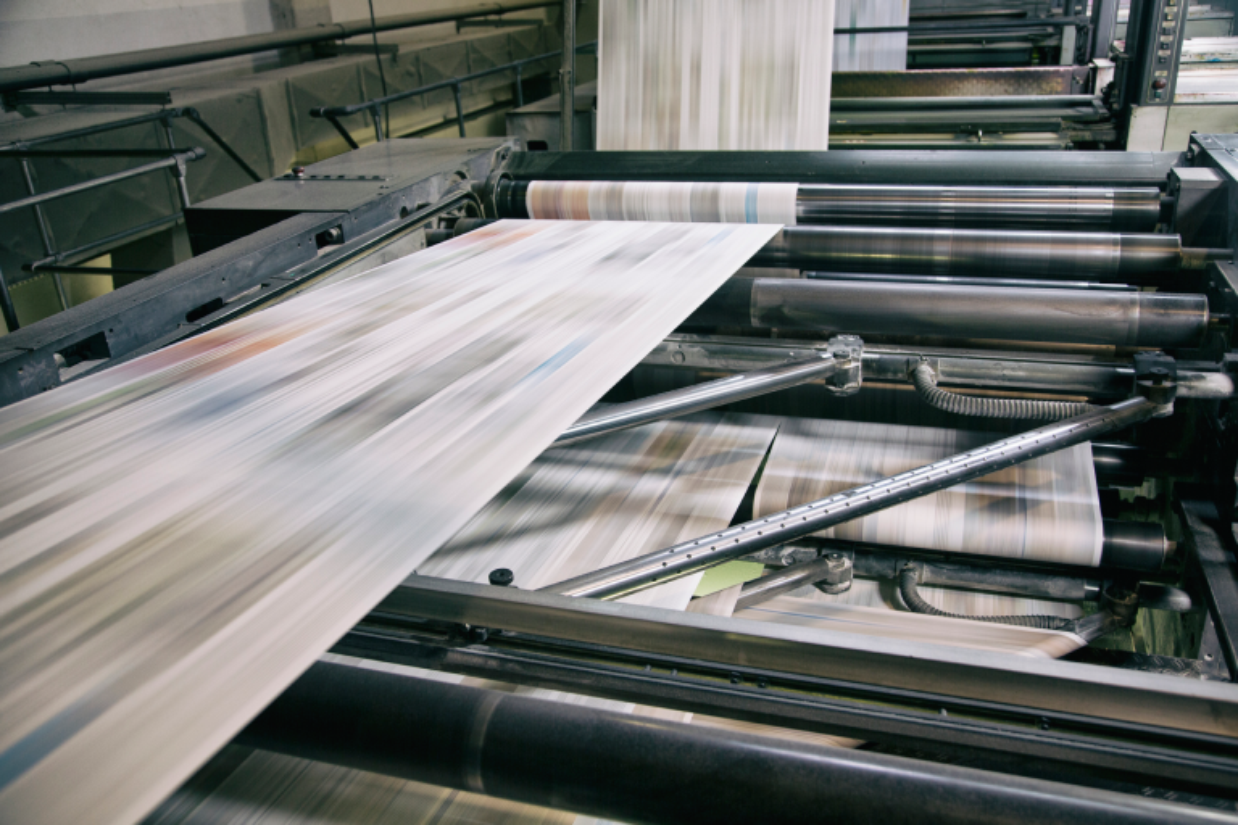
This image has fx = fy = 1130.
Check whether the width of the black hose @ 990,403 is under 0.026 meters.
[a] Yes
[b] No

[b]

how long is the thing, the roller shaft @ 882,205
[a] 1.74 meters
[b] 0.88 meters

[a]

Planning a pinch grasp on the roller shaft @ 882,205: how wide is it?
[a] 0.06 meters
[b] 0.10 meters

[b]

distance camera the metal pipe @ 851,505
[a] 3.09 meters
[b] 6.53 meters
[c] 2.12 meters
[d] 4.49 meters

[c]

